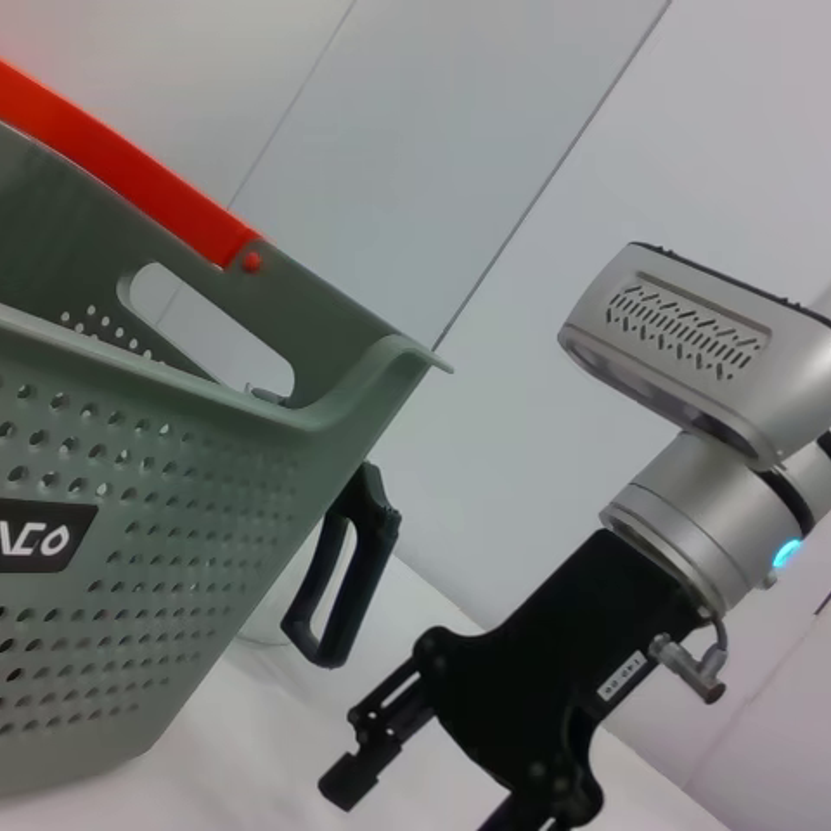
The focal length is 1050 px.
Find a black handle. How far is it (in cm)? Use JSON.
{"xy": [364, 506], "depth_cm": 54.6}
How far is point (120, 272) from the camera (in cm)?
49.2
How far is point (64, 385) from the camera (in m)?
0.241
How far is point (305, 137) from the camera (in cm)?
66.0
